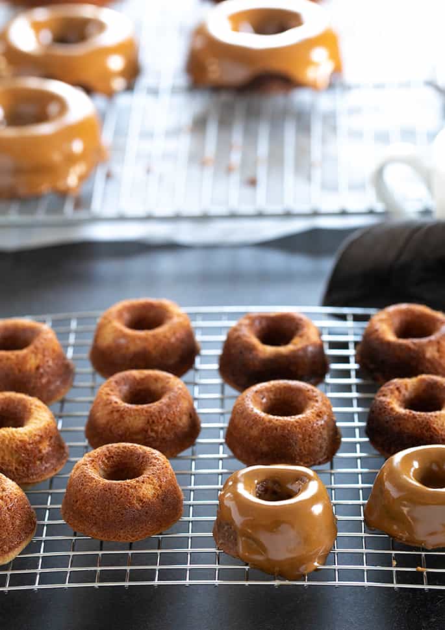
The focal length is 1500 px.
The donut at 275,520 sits 74.3 centimetres from the camera.
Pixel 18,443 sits 80.1 centimetres from the camera.
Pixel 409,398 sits 82.6 centimetres from the camera.
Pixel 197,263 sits 105.9 centimetres from the camera.
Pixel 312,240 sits 107.5 centimetres from the camera.
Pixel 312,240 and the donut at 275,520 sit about 36.9 centimetres from each other.
